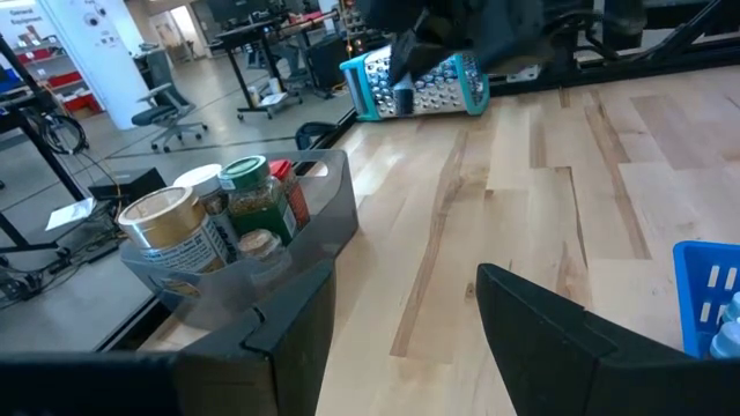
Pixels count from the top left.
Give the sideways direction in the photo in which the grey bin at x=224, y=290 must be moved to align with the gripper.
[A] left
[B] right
B
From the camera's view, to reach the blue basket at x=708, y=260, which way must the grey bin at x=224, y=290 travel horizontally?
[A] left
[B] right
B
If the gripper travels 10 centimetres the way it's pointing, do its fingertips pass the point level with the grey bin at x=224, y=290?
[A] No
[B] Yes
A
